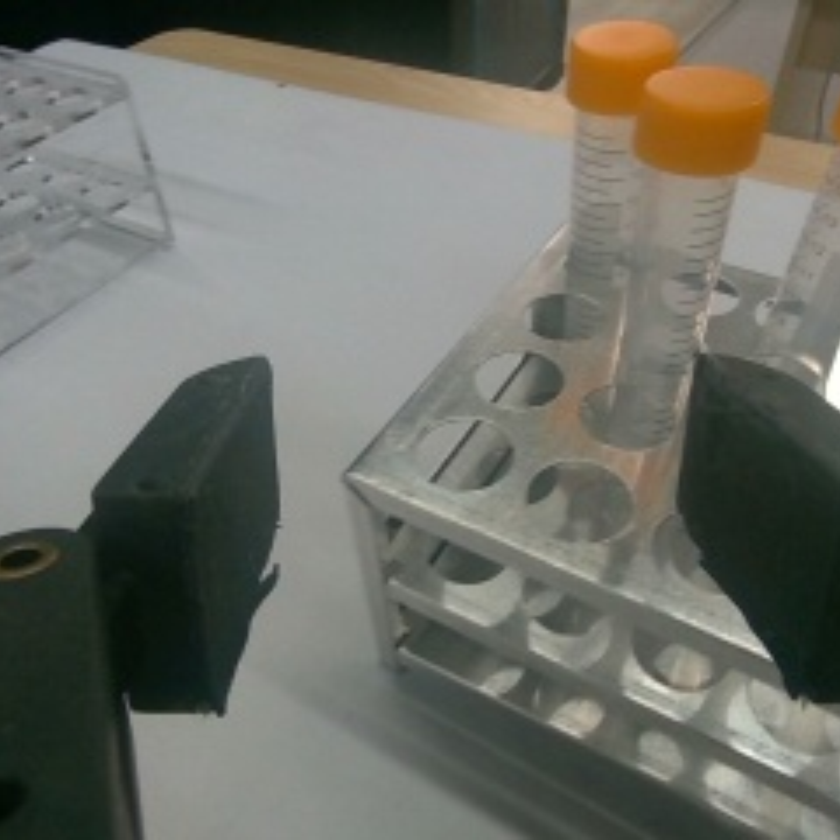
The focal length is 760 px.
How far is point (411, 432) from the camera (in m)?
0.149
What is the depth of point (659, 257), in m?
0.142
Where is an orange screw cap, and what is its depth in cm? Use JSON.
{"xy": [708, 103], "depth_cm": 12.2}
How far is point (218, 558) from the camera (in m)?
0.079
